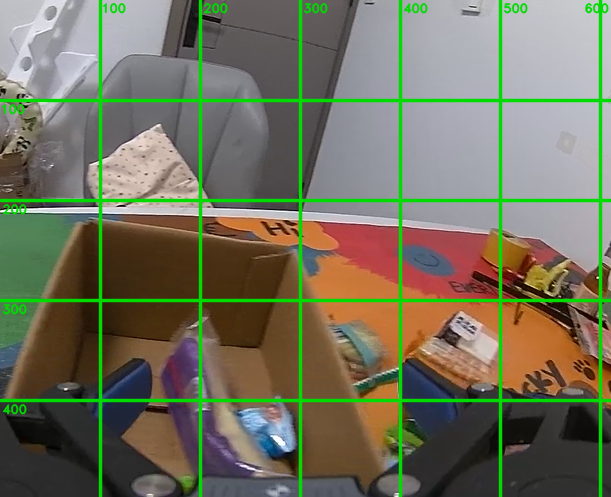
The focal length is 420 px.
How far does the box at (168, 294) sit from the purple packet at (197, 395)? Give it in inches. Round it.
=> 4 in
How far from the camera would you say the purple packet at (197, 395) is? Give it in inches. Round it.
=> 8 in
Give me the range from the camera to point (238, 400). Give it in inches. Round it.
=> 11 in
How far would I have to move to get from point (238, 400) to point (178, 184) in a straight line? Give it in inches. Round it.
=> 32 in
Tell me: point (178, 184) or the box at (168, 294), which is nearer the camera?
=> the box at (168, 294)
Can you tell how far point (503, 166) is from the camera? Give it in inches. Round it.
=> 44 in
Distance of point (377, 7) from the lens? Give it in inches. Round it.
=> 67 in
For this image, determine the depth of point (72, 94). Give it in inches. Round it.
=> 60 in
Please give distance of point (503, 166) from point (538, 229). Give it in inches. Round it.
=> 9 in
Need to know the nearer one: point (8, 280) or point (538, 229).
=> point (8, 280)
